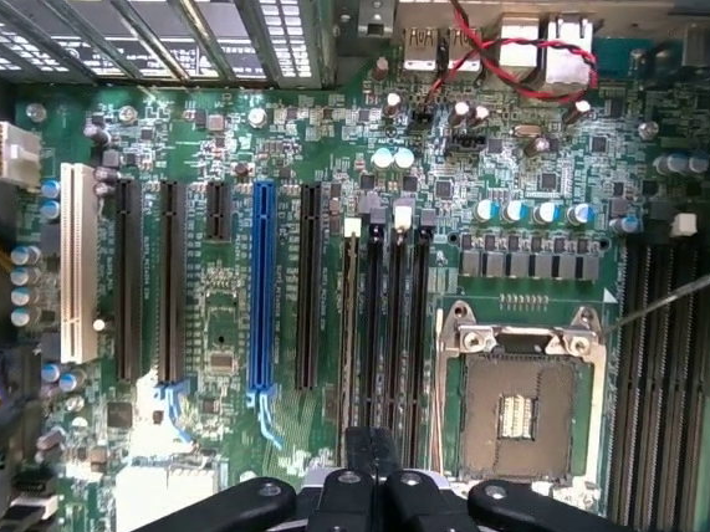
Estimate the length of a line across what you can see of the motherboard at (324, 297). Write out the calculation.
Actual span ≈ 27.5 cm
Endpoints: (14, 322), (639, 272)
Span in the image = √((639 − 14)² + (322 − 272)²) = 627 px
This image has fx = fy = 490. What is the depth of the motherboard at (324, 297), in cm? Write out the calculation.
Distance = focal length × actual span / span in the image = 490 × 27.5 / 627 = 21.5 cm
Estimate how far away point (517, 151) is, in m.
0.213
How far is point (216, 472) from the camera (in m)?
0.226
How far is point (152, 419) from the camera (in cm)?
22.6
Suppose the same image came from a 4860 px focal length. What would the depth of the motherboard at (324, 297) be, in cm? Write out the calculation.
Distance = focal length × actual span / span in the image = 4860 × 27.5 / 627 = 213.2 cm
